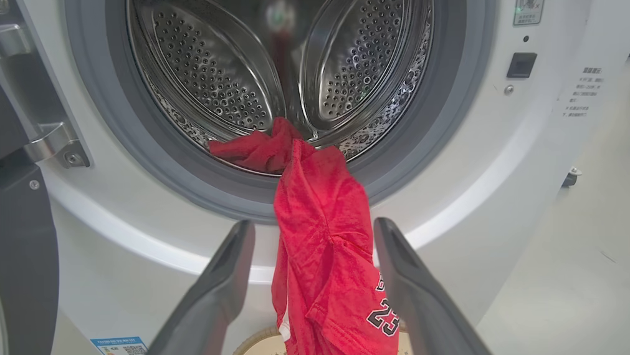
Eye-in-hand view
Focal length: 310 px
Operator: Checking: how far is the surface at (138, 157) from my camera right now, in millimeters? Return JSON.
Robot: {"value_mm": 263}
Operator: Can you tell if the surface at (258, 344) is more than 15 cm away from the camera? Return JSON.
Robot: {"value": true}
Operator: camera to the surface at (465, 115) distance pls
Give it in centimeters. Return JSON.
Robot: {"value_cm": 28.3}
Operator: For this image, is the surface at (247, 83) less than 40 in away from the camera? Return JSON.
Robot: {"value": true}
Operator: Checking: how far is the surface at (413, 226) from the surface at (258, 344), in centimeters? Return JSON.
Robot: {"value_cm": 24.2}
